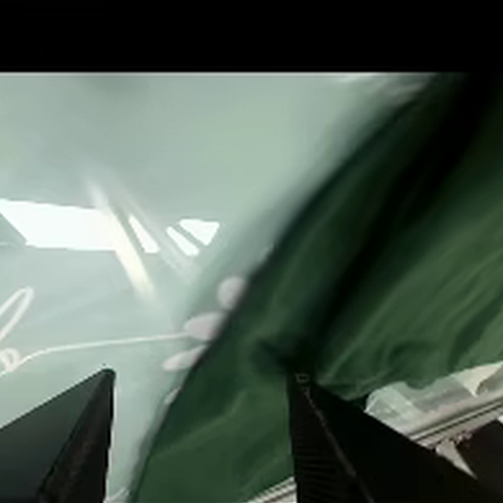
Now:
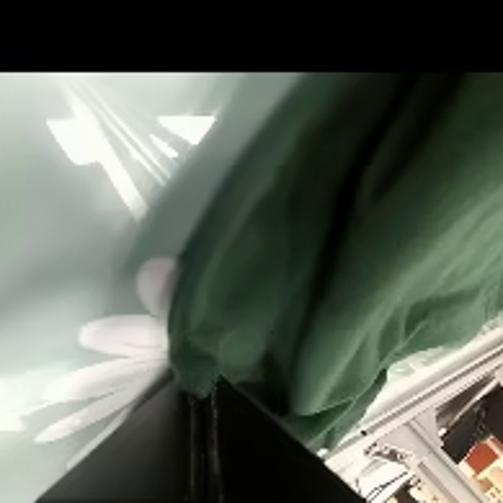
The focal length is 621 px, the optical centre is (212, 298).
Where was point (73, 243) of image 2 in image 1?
[238, 223]
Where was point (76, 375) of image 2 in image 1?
[198, 322]
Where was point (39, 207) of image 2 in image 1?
[236, 194]
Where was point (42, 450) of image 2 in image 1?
[155, 382]
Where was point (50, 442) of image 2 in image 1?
[162, 376]
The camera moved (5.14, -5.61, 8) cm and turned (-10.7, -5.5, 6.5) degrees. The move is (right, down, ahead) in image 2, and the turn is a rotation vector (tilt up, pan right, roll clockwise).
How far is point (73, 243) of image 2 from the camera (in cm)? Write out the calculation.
Same point in image 1: (238, 223)
Lens distortion: small
With the camera's turn undone = (238, 223) rotated by (10.7, 5.5, -6.5) degrees = (285, 94)
Disparity in x = 285 - 73 = 212 px
Pixels from centre = 285 - 212 = 73 px
Depth = (focal length * move right - pixels from centre * move ahead) / disparity = (621 * 5.14 - 73 * 8) / 212 = (3191.94 - 584) / 212 = 2607.94 / 212 = 12.3 cm
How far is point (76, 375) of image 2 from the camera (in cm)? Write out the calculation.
Same point in image 1: (198, 322)
Lens distortion: small
With the camera's turn undone = (198, 322) rotated by (10.7, 5.5, -6.5) degrees = (254, 203)
Disparity in x = 254 - 76 = 178 px
Pixels from centre = 254 - 212 = 42 px
Depth = (focal length * move right - pixels from centre * move ahead) / disparity = (621 * 5.14 - 42 * 8) / 178 = (3191.94 - 336) / 178 = 2855.94 / 178 = 16.0 cm
